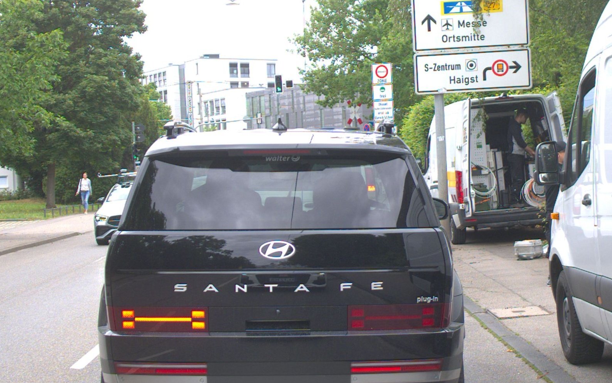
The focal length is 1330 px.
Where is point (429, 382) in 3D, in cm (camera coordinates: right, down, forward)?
(57, 88, 613)

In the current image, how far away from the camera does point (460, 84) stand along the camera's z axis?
75.1 feet

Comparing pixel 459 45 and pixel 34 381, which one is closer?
pixel 34 381

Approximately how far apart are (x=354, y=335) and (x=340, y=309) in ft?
0.51

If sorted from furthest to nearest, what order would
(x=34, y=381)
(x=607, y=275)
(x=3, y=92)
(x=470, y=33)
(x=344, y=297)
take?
(x=3, y=92), (x=470, y=33), (x=34, y=381), (x=607, y=275), (x=344, y=297)

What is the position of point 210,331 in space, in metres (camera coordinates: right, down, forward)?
(-0.45, 0.64, 6.17)

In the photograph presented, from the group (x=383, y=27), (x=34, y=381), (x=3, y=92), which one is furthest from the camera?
(x=383, y=27)

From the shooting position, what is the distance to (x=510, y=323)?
12690mm

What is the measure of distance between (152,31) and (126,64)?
2.78 m

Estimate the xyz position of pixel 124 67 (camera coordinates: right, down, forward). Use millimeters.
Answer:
(-7985, -5413, 58484)

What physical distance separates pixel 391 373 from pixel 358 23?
57.9 m

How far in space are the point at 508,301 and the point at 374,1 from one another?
1885 inches

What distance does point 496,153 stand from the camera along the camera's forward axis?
916 inches

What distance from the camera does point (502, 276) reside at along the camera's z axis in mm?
17522

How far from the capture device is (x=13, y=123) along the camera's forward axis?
3568cm

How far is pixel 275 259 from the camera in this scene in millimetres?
6324

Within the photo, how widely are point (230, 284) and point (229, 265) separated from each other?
10 centimetres

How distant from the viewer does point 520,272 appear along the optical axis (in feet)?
58.7

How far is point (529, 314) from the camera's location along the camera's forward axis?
13191 millimetres

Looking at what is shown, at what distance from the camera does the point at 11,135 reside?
35814 mm

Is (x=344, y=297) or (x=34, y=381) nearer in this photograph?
(x=344, y=297)

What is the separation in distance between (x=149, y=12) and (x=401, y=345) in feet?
179
